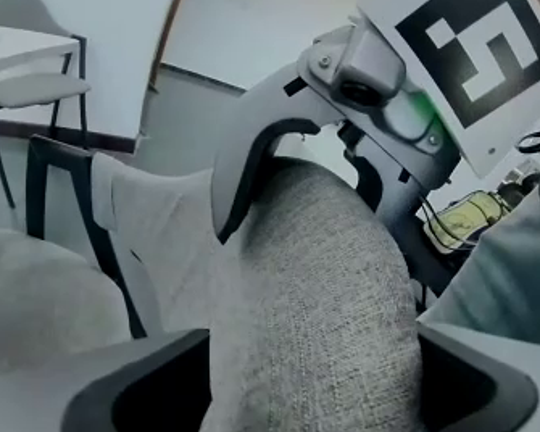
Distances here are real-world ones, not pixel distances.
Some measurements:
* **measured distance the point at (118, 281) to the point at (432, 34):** 20.8 in
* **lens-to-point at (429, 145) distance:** 4.6 in
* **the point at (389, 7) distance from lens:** 3.3 in
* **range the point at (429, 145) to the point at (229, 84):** 178.7 in
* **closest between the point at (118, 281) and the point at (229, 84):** the point at (118, 281)
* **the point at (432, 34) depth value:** 3.2 in
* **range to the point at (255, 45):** 139.9 in
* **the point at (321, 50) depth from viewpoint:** 4.4 in
